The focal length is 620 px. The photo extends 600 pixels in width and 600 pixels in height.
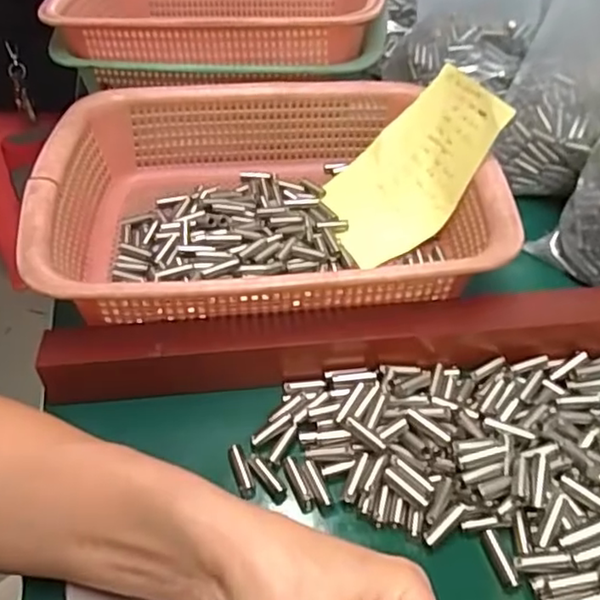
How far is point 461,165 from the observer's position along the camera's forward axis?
0.423 m

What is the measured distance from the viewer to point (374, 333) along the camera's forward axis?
1.165ft

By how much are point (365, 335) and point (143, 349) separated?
123 mm

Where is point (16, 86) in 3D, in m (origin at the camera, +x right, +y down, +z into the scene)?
(-0.521, -0.392, 1.071)

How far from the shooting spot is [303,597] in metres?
0.230

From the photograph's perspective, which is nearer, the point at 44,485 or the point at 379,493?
the point at 44,485

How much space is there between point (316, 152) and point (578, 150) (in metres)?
0.201

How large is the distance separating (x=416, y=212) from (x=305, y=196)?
0.089 meters

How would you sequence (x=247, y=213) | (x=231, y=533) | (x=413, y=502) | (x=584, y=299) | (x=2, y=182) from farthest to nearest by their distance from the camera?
(x=2, y=182) → (x=247, y=213) → (x=584, y=299) → (x=413, y=502) → (x=231, y=533)

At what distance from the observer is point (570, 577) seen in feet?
0.969

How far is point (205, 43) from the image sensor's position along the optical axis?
0.473 metres

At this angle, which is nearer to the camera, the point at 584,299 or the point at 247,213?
the point at 584,299

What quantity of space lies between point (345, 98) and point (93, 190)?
20.9 centimetres

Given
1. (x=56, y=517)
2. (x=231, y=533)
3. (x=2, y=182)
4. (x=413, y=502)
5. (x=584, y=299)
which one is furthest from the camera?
(x=2, y=182)

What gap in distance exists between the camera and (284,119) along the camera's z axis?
0.485 meters

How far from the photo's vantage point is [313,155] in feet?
1.675

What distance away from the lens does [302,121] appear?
0.487m

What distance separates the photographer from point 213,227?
427 mm

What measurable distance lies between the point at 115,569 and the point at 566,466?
0.214 m

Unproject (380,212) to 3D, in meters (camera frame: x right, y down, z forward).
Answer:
(0.060, -0.067, 0.459)

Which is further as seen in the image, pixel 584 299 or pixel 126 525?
pixel 584 299

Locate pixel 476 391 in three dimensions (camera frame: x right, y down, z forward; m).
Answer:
(0.099, 0.049, 0.362)

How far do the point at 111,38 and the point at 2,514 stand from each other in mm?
360
